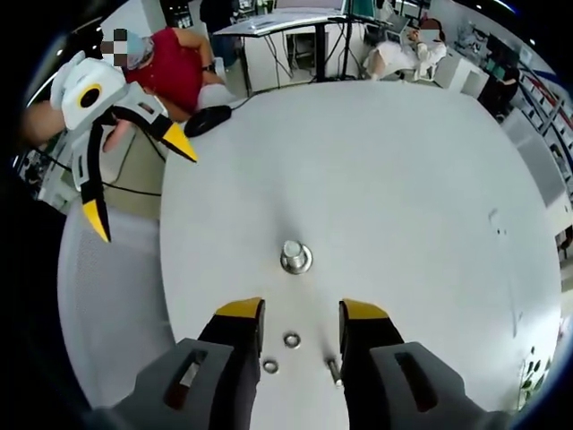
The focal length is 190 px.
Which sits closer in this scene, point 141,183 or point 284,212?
point 284,212

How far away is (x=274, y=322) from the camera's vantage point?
198mm

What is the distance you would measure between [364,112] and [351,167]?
6.44 inches

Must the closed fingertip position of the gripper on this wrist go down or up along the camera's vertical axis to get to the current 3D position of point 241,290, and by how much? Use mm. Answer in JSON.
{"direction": "down", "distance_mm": 26}

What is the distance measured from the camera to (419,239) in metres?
0.222

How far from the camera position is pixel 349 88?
1.212 feet

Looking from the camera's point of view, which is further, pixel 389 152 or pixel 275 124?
pixel 275 124

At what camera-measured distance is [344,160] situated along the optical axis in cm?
28.1

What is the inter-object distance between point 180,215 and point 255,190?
0.131m

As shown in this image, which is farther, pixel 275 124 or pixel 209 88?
pixel 209 88

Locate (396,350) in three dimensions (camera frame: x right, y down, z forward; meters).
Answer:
(0.038, 0.049, 0.050)

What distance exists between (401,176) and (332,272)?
18.8cm

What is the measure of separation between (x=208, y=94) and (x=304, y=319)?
3.533ft

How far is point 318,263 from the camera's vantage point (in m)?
0.223

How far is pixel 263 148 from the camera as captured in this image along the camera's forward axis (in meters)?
0.302

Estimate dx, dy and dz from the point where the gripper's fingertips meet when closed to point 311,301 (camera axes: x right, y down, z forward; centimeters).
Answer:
(1.6, 3.4, 8.0)

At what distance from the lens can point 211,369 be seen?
46 millimetres

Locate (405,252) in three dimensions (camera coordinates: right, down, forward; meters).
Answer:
(0.148, 0.044, 0.218)

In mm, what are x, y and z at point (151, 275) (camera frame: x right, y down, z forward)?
(-225, 89, 231)

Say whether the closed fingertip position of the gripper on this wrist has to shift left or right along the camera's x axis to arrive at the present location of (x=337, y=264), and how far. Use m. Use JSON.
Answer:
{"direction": "right", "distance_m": 0.048}

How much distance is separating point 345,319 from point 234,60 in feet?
10.075

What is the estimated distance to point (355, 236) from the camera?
0.763ft

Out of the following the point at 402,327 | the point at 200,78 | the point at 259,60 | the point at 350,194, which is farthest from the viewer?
the point at 259,60

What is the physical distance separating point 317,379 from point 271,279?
0.140 m

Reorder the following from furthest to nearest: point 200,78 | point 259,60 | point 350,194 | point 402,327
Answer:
point 259,60, point 200,78, point 350,194, point 402,327

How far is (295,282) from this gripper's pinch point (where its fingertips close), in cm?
9.1

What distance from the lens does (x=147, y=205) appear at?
117.3 cm
